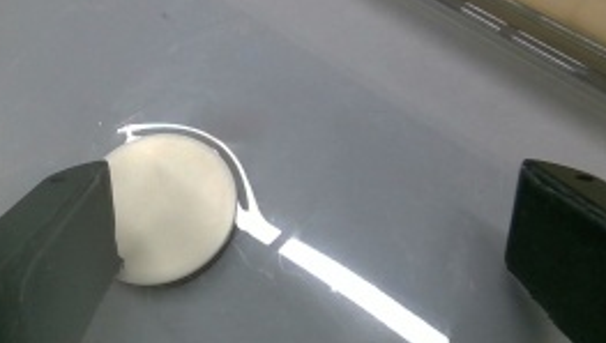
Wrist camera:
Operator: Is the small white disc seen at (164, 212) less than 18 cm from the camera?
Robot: yes
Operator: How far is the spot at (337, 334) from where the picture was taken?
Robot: 10.0 cm
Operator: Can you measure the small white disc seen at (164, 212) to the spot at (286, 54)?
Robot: 5.4 cm
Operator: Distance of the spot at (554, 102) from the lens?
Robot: 12.6 cm
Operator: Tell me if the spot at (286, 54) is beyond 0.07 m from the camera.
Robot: yes
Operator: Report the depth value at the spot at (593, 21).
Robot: 12.8 cm
